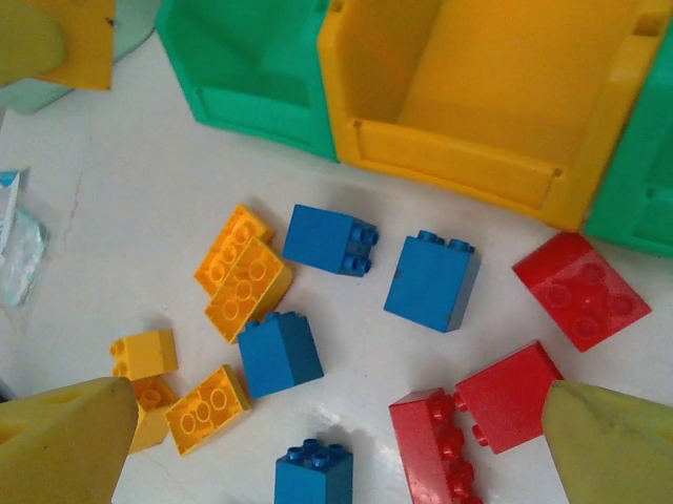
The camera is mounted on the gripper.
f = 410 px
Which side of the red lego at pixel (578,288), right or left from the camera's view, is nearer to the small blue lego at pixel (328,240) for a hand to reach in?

left

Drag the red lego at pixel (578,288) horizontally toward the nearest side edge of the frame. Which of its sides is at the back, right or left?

left

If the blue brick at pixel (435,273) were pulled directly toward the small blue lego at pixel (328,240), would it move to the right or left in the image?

left

